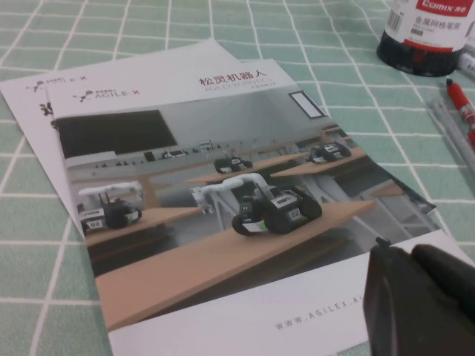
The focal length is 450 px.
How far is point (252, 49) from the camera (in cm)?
52.9
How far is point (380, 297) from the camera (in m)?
0.105
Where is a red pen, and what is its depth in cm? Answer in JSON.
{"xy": [462, 104], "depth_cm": 44.8}
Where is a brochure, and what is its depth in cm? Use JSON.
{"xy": [230, 144], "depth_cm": 38.2}
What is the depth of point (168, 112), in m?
0.414
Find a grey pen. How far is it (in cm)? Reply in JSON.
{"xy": [457, 136], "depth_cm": 40.9}
